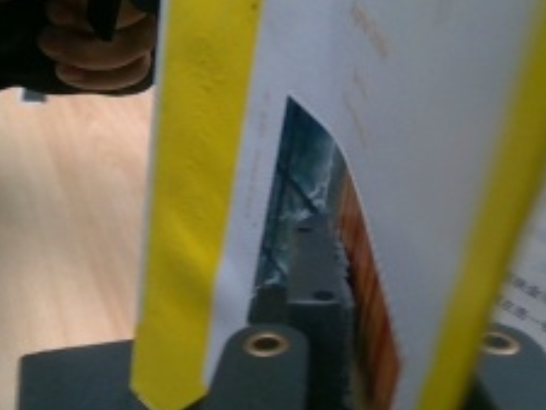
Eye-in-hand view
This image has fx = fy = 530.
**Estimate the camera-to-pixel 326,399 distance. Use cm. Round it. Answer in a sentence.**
It's 8 cm away.

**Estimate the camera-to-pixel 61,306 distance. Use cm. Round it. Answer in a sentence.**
It's 31 cm away.

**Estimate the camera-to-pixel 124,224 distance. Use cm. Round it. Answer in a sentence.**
It's 38 cm away.

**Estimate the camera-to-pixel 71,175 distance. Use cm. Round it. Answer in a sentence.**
It's 43 cm away.

